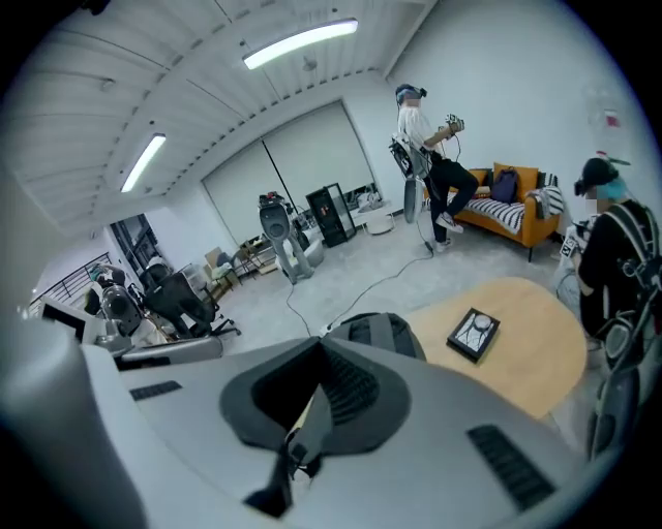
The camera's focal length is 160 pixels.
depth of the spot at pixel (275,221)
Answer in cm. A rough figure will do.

171 cm

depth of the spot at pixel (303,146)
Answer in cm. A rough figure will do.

266 cm

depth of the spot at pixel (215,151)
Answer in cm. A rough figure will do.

244 cm

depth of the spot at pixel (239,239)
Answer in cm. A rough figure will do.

361 cm

